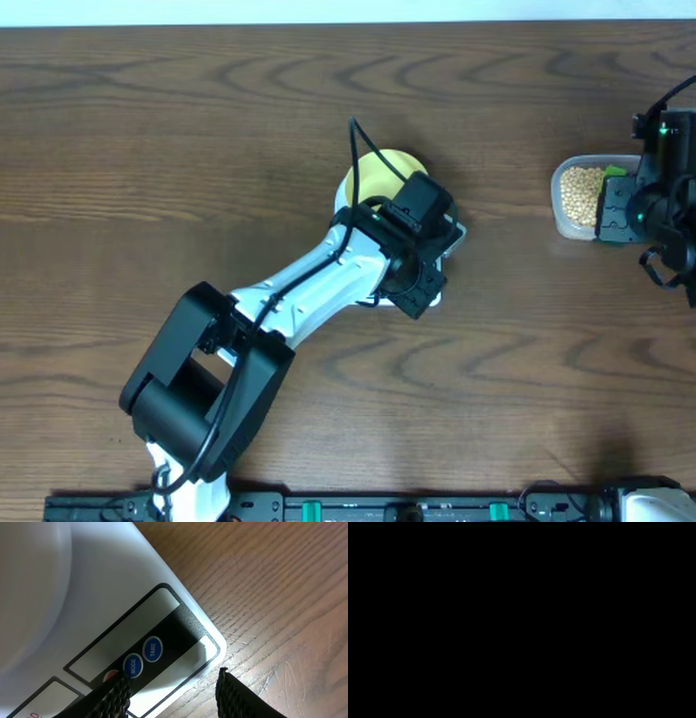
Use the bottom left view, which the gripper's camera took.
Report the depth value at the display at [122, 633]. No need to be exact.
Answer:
About 9 centimeters from the camera.
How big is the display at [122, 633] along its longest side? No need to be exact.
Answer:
around 6 centimeters
